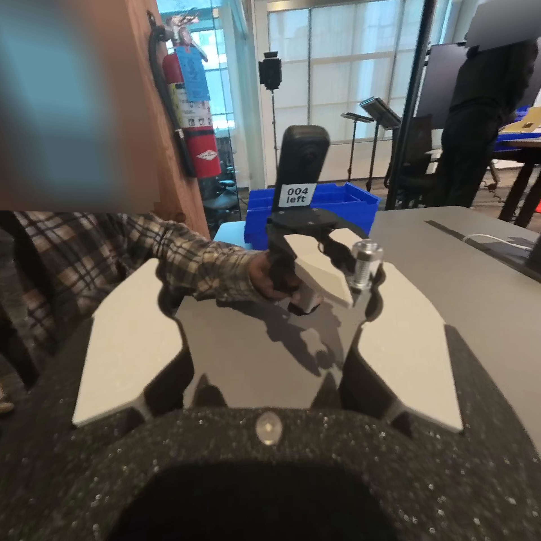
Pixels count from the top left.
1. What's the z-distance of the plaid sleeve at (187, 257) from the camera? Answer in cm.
37.8
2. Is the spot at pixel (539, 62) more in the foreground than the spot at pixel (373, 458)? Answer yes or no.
No.
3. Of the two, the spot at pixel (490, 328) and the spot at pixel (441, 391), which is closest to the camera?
spot at pixel (441, 391)
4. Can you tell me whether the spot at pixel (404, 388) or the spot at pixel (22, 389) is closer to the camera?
spot at pixel (404, 388)
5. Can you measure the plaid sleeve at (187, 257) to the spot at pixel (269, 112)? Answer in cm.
486.4
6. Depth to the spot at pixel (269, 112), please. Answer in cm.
425.0
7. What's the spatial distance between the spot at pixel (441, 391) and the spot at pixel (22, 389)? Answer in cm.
26.4
